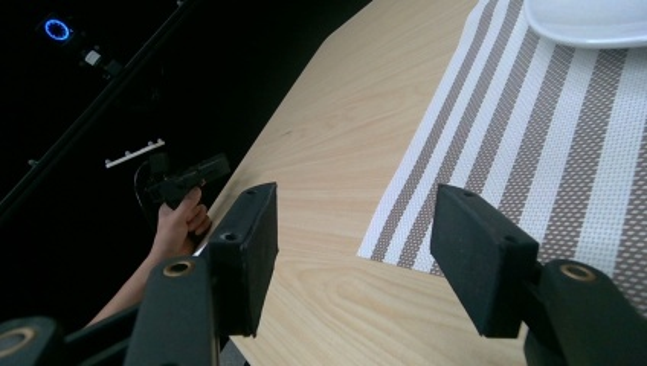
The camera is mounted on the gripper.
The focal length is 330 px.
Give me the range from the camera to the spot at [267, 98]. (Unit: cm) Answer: 134.3 centimetres
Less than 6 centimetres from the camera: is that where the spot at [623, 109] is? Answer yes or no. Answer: no
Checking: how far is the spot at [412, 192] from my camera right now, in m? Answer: 0.204 metres
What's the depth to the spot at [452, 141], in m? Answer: 0.205 metres
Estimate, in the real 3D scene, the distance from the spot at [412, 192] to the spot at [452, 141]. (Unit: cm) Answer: 4.1 centimetres
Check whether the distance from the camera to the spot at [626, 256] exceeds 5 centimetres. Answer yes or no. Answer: yes
